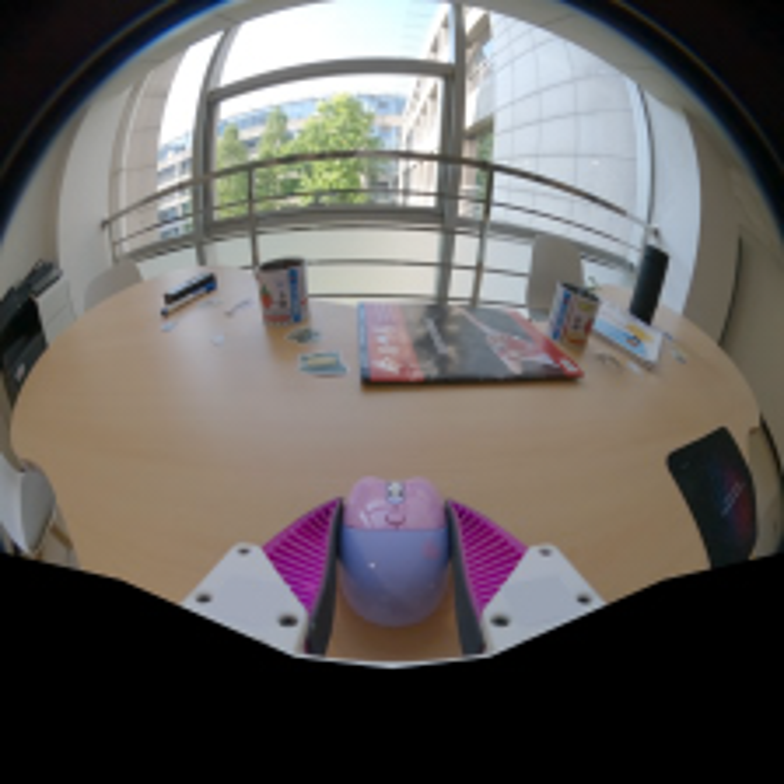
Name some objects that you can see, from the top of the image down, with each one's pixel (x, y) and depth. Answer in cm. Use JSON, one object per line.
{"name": "white chair", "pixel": [554, 260], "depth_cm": 117.9}
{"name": "white printed mug", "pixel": [281, 281], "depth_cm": 37.5}
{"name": "white printed mug", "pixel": [575, 309], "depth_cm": 37.5}
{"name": "magazine", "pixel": [617, 327], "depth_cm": 48.2}
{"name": "magazine", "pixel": [397, 341], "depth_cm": 37.5}

